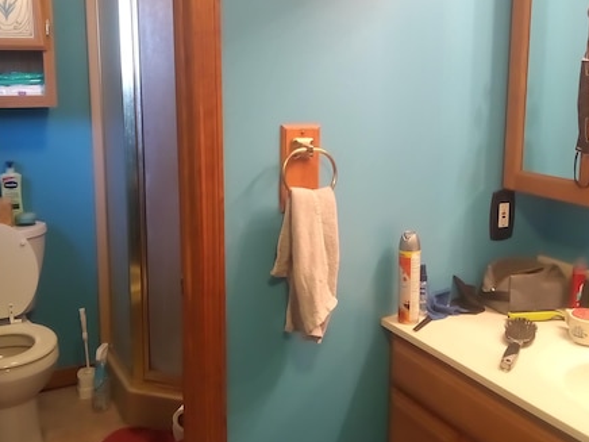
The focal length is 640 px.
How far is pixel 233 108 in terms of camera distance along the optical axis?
1301 millimetres

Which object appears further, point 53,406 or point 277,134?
point 53,406

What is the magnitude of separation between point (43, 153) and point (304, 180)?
167 centimetres

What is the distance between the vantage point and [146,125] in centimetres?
238

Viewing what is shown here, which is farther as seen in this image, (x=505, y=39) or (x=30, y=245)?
(x=30, y=245)

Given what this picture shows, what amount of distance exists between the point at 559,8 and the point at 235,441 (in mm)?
1273

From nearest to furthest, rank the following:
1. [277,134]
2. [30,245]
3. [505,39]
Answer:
[277,134], [505,39], [30,245]

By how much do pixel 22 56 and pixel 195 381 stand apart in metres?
1.76

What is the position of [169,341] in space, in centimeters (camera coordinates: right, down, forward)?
(-49, 47, 254)

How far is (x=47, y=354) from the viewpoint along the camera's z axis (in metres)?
2.30

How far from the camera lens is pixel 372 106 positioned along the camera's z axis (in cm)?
145

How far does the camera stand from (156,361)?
2.58 m

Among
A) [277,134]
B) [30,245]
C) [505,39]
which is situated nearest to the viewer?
[277,134]

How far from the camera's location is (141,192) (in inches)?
95.8

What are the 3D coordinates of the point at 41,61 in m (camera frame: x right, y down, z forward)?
(-1.02, -0.64, 2.55)

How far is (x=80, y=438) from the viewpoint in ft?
8.23

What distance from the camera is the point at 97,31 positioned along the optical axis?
2622 mm

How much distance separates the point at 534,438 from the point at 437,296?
1.63 ft

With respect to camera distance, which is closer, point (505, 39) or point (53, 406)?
point (505, 39)

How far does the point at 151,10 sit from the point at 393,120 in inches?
48.0

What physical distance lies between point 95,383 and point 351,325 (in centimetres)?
163

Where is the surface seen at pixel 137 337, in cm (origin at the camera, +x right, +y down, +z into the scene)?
(-63, 46, 258)

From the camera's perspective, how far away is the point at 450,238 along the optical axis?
165cm
